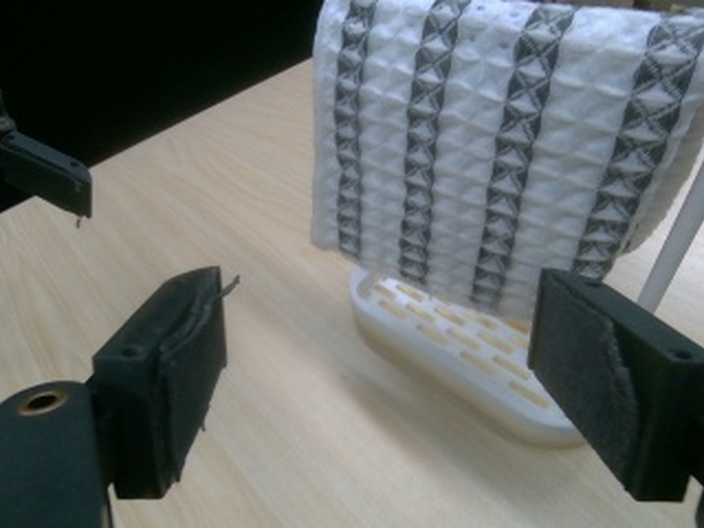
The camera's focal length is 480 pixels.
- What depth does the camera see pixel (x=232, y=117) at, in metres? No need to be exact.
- I'd estimate 0.54 m.
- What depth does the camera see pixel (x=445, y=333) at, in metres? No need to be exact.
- I'd estimate 0.29 m.
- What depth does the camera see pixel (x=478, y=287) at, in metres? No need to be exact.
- I'd estimate 0.22 m.
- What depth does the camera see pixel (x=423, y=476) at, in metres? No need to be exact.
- I'd estimate 0.25 m.
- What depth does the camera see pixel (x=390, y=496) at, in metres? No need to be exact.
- I'd estimate 0.24 m.
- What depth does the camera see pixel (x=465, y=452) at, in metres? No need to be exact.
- I'd estimate 0.25 m.
